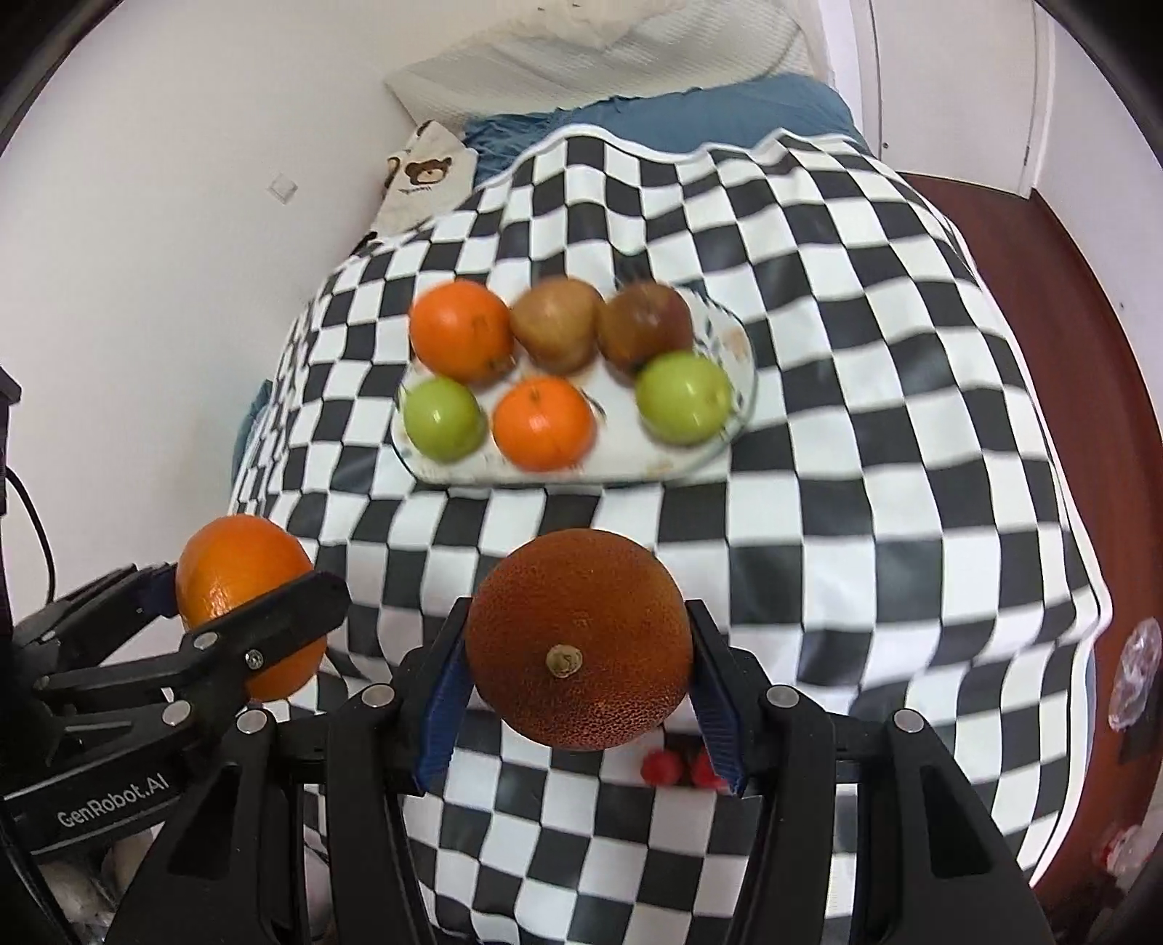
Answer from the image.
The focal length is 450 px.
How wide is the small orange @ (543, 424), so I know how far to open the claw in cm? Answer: 6.2
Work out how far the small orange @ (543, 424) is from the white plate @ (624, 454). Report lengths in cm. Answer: 5.5
